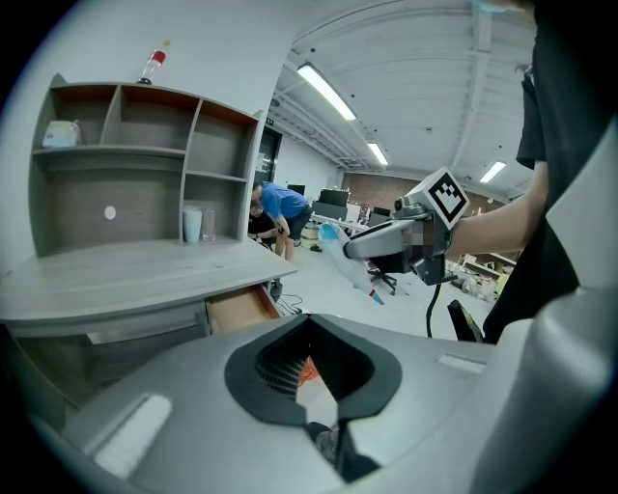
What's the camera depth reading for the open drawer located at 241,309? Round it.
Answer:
Around 42 cm.
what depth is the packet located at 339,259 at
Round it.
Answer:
Approximately 20 cm.
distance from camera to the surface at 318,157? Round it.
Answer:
The surface at 318,157 sits about 444 cm away.
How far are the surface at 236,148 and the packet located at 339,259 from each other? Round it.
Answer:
It's about 72 cm.
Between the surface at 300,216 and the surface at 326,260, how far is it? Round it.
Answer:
125 cm or so.
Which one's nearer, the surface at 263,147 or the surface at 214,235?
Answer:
I'd say the surface at 214,235.
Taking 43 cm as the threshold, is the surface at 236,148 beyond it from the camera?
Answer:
yes
